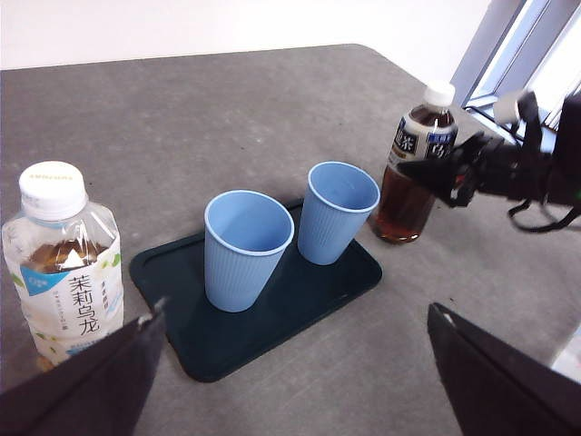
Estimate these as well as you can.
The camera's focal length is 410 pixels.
Prompt: Which way would you flick the white cap at (53, 193), left or right from the camera's view, to shrink its gap to the blue cup at (341, 195)?
A. right B. left
Response: A.

Prompt: If the blue cup at (341, 195) started tipping sideways toward the bottle at (61, 242), which side of the blue cup at (341, 195), left or right as the camera sees it, would need a brace?
A. left B. right
Response: A.

Prompt: Would the bottle at (61, 242) get closer to the centre if the camera's view shifted right?
A. no B. yes
Response: A.

Prompt: For a grab at the centre of this view, which way would the grab be too far relative to the white cap at (53, 193), right or left?
A. left B. right
Response: B.

